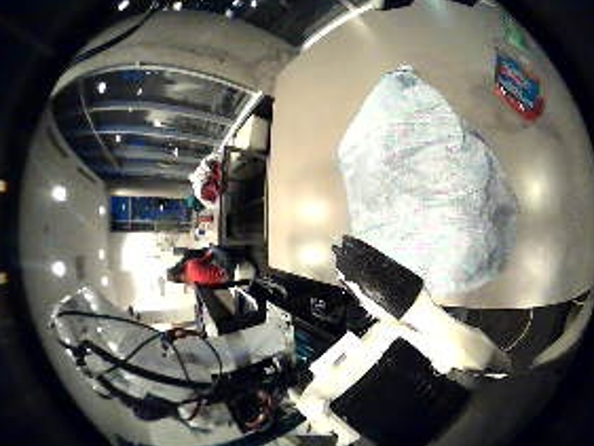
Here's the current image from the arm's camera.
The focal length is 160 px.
the cloth at x=430, y=178 camera depth - 192 mm.
Euclidean distance pixel x=413, y=252 to the cloth at x=430, y=178 - 125 mm.
pixel x=409, y=168 distance to camera - 214 mm.
